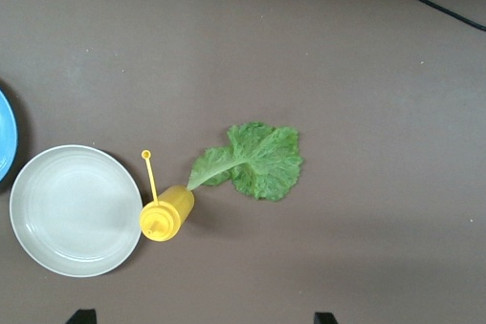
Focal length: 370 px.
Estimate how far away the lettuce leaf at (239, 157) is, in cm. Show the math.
Actual size ≈ 14.2 cm
Opposite edges: (203, 153), (300, 166)
Size in pixels = √((300 − 203)² + (166 − 153)²) = 98 px
Depth = focal length × actual size ÷ size in pixels = 370 × 14.2 ÷ 98 = 53.6 cm
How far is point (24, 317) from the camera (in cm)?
59.4
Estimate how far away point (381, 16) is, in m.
0.522
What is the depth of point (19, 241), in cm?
57.5
